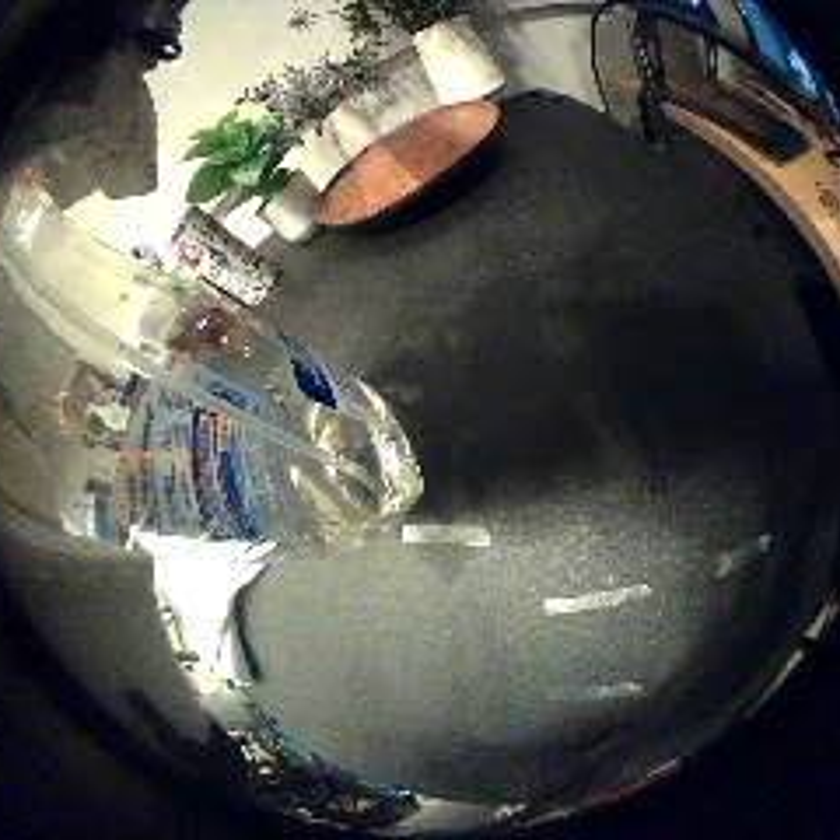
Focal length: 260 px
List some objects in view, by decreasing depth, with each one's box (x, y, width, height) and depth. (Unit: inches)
1. white plant pot: [214, 196, 56, 52], 20.7 in
2. white plant pot: [284, 126, 66, 63], 15.1 in
3. white plant pot: [259, 172, 59, 73], 12.4 in
4. brown oval tray: [315, 102, 185, 126], 10.1 in

